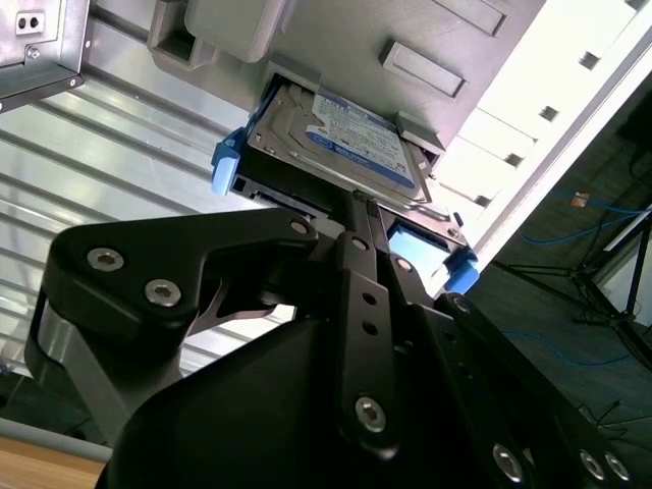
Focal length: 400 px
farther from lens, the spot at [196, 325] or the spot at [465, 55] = The spot at [465, 55].
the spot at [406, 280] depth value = 12.0 cm.
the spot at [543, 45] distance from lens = 26.8 cm.
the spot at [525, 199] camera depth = 32.8 cm.
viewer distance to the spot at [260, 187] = 15.7 cm.
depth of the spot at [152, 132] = 30.9 cm.
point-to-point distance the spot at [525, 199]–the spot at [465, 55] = 13.0 cm.
